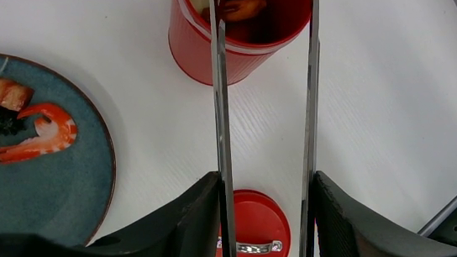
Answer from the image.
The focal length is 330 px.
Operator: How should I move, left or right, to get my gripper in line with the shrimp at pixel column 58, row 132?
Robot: left
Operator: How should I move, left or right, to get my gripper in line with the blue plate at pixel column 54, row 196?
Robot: left
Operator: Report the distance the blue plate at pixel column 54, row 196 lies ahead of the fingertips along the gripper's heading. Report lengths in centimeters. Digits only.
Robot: 7.4
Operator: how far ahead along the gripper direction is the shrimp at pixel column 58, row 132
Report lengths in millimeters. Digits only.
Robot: 115
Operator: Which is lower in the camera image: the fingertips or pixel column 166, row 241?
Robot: pixel column 166, row 241
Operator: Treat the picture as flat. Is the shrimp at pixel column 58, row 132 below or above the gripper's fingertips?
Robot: above
